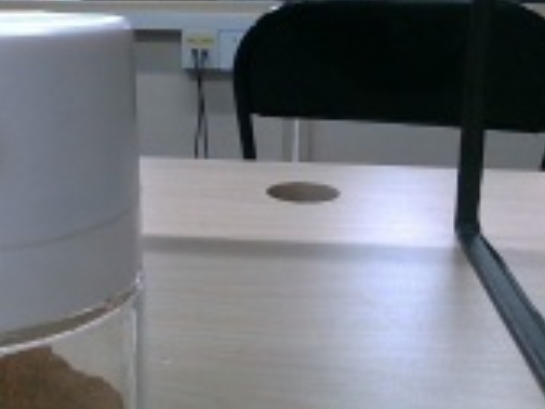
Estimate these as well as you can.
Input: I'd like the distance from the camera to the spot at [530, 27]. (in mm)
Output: I'd say 847 mm.
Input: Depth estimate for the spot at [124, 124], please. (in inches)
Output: Roughly 4.9 in.
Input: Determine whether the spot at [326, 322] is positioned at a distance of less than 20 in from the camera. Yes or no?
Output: yes
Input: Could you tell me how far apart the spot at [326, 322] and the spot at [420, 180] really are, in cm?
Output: Just about 25.5 cm.
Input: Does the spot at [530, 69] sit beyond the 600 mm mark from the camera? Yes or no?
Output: yes
